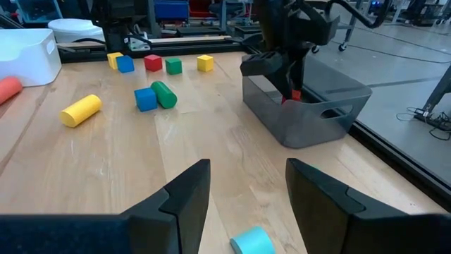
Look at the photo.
If this image were projected onto a thin translucent screen, which side of the green cylinder at (163, 93) would the yellow cylinder at (81, 111) seem to be on, right or left, to someone standing behind the screen?
A. right
B. left
A. right
If a robot asked for the item further right, in the camera's view, chose wrongly, which did it take, the yellow cylinder at (81, 111) or the green cylinder at (163, 93)?
A. the yellow cylinder
B. the green cylinder
A. the yellow cylinder
